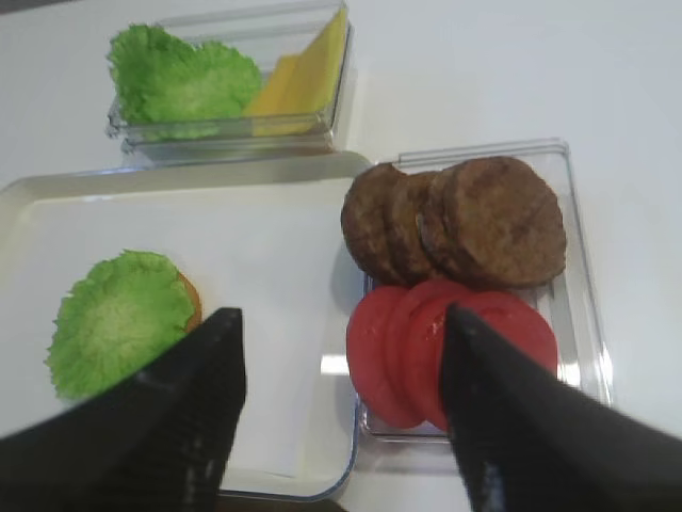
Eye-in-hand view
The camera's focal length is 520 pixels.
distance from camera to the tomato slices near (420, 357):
301 millimetres.
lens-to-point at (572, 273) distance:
348 millimetres.
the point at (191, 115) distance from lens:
446 millimetres.
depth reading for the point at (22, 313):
444 millimetres.
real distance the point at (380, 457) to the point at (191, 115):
310 millimetres.
